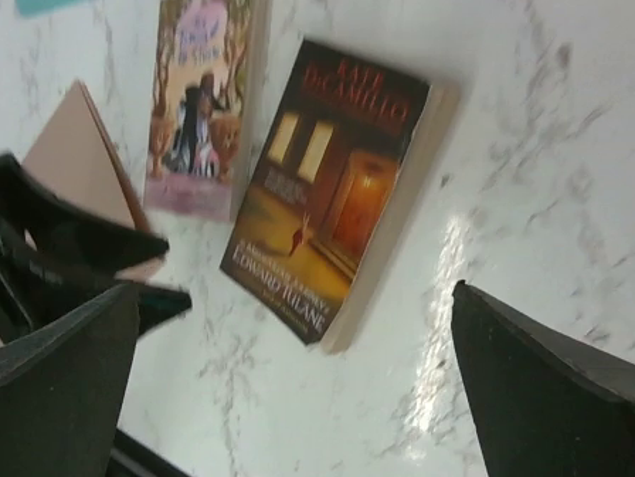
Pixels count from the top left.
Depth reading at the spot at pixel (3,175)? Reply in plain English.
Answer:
Looks like 323 millimetres.
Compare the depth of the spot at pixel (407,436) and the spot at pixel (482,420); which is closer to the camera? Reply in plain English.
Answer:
The spot at pixel (482,420), it seems.
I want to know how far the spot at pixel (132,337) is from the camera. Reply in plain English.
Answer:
The camera is 144 millimetres from the spot at pixel (132,337).
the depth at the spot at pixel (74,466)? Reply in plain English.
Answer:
The depth is 108 millimetres.
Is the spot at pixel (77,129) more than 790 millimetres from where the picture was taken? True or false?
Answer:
False
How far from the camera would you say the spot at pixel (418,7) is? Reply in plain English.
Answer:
374 millimetres, roughly.
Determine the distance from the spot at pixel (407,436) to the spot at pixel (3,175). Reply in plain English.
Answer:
Somewhere around 310 millimetres.
